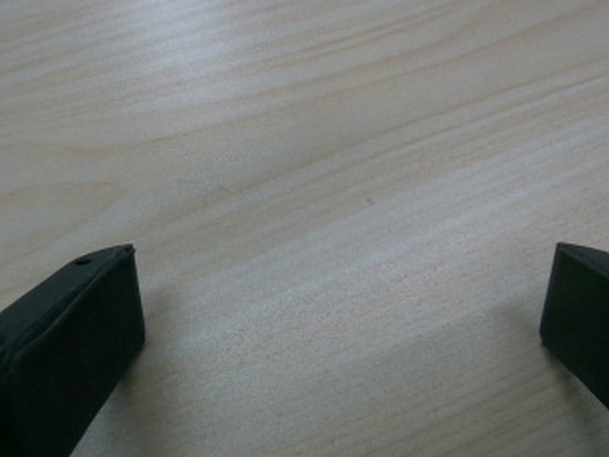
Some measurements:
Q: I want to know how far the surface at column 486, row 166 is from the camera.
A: Around 4.7 in.
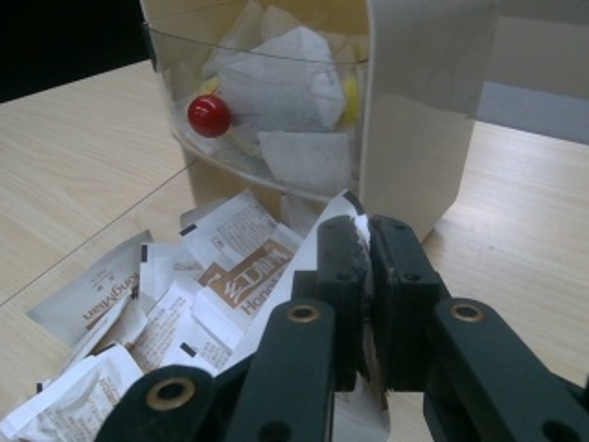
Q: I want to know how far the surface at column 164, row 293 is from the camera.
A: Around 8.1 in.
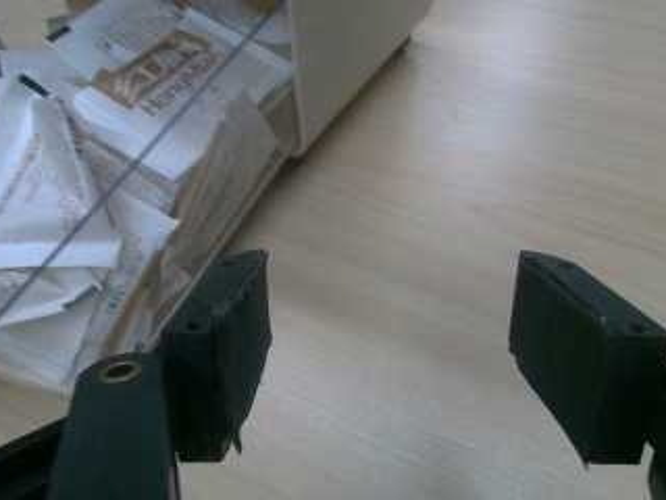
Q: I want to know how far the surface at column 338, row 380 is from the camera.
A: Around 6.0 in.
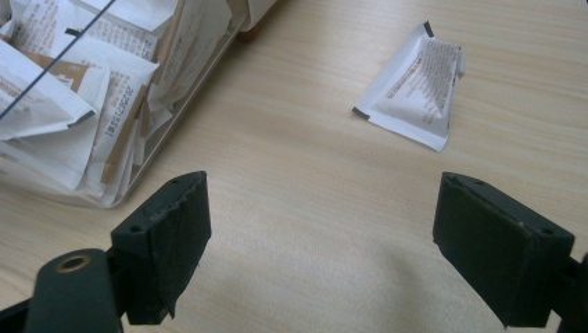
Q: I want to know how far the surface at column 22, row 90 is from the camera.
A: Around 4.1 in.
